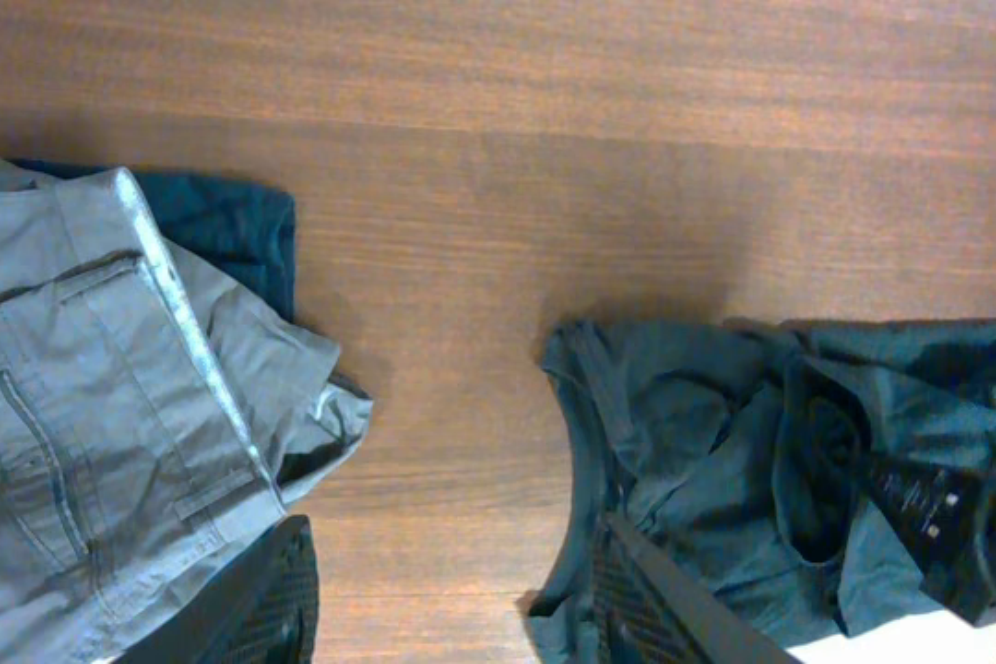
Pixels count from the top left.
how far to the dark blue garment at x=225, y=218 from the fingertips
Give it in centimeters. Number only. 36.1
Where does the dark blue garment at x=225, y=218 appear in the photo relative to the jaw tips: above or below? above
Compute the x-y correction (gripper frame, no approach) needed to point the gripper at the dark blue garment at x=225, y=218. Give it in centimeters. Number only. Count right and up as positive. [-15.7, -3.5]
